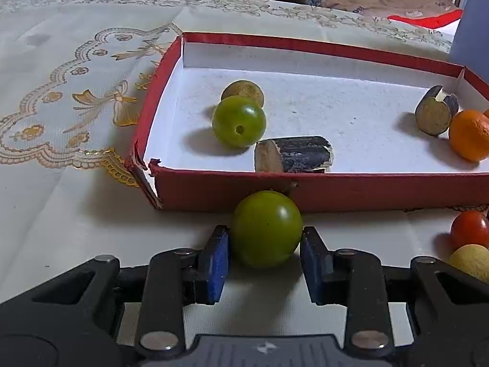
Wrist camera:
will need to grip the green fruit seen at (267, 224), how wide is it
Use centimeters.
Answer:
3.0
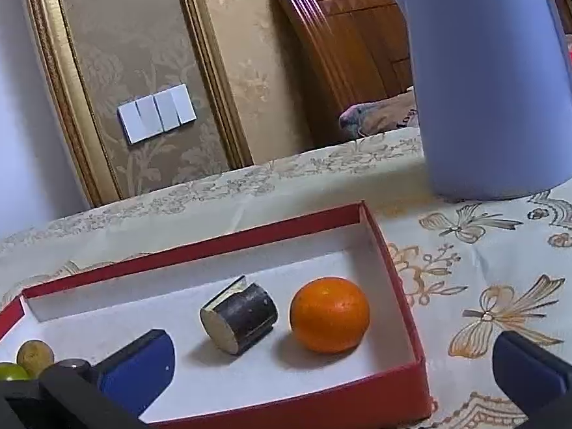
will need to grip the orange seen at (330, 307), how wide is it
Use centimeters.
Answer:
4.2
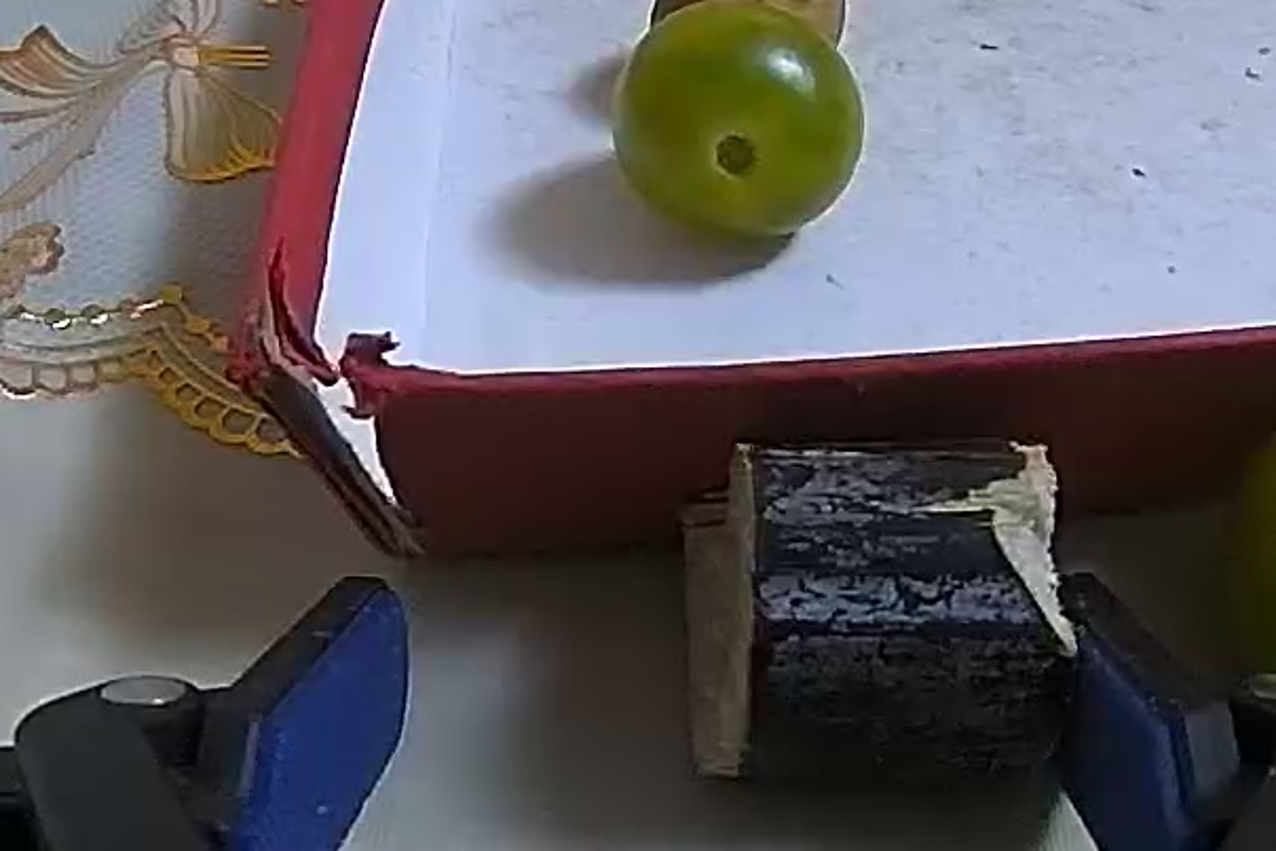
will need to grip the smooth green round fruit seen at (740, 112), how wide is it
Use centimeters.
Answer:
3.3
